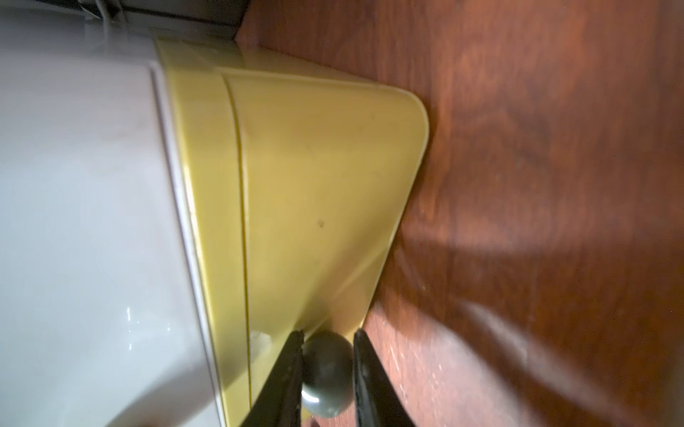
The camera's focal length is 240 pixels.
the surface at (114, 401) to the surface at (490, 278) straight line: 11.5cm
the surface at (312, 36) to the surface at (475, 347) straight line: 15.1cm
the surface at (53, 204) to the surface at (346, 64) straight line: 10.8cm
